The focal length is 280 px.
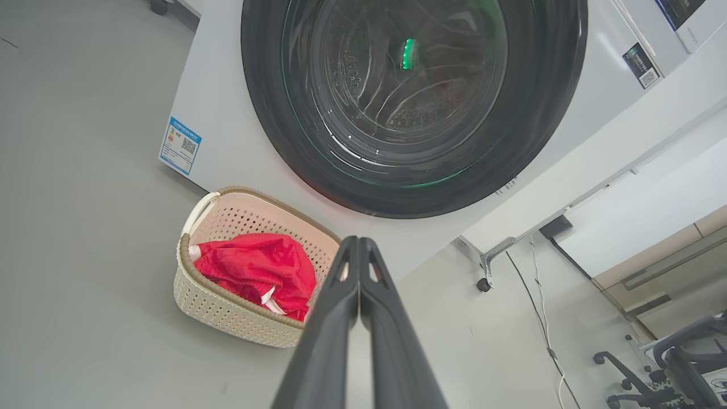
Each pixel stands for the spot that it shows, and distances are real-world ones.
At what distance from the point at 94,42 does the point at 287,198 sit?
584mm

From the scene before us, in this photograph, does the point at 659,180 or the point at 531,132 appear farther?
the point at 659,180

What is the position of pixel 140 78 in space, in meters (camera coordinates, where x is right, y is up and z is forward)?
(-0.501, 0.274, 0.603)

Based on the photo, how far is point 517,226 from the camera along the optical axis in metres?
1.091

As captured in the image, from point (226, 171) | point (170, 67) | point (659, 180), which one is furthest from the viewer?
point (659, 180)

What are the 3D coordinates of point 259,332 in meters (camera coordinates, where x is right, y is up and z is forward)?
(-0.139, -0.180, 0.371)

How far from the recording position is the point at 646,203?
2055 millimetres

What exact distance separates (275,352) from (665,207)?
2.966 metres

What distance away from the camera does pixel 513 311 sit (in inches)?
45.50

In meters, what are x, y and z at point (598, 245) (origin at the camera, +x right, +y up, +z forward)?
(2.040, -0.394, 2.334)

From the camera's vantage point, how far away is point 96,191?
1.336 feet

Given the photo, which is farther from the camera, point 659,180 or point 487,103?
point 659,180

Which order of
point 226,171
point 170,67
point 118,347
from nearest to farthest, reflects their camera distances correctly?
point 118,347
point 226,171
point 170,67

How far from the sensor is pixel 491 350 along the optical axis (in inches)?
33.42

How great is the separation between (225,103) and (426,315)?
68.8 cm

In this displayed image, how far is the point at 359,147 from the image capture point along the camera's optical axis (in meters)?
0.437

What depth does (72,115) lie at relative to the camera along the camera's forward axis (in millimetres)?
451

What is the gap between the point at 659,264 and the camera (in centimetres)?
233.3

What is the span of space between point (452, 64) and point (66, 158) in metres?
0.595

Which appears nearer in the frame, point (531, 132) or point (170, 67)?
point (531, 132)

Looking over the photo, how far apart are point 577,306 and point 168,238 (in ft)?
7.763

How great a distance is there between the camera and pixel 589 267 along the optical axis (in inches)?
97.41

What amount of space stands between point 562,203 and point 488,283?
0.406m
